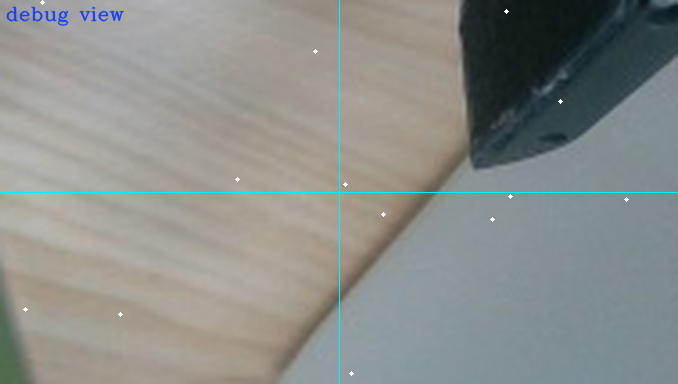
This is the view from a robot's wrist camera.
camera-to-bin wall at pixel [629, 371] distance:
14 cm
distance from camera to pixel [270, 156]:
18 cm
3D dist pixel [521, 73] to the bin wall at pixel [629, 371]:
7 cm
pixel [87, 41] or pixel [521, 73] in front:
pixel [521, 73]
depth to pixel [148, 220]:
18 cm
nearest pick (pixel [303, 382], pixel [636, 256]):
pixel [636, 256]
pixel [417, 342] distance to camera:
18 cm
